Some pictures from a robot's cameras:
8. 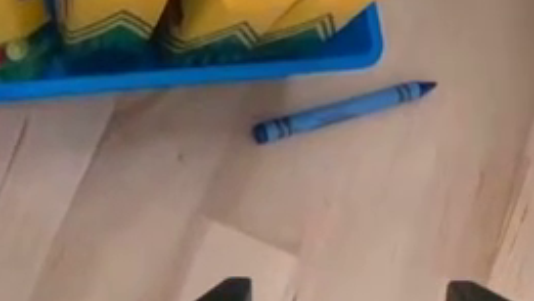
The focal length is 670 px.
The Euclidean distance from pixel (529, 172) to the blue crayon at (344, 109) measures 10.6 cm.
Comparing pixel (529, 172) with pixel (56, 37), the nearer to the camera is pixel (56, 37).
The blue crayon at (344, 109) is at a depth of 29.4 cm.
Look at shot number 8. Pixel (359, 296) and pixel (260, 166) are 7.1 cm apart.
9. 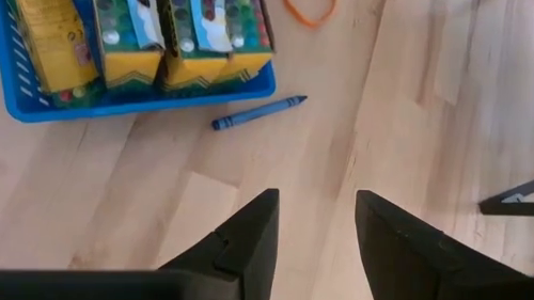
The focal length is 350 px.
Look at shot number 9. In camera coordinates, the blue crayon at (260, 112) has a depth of 30.2 cm.
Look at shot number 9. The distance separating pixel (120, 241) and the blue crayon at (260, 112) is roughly 14.6 cm.
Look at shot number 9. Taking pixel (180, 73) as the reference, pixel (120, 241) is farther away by 5.2 cm.
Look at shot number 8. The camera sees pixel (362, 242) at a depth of 29.1 cm.
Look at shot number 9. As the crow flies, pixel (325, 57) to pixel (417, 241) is 29.3 cm.
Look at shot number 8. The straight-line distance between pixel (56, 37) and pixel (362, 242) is 15.1 cm.
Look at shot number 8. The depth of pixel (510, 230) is 31.7 cm.
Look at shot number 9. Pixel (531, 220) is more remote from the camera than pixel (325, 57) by 10.5 cm.
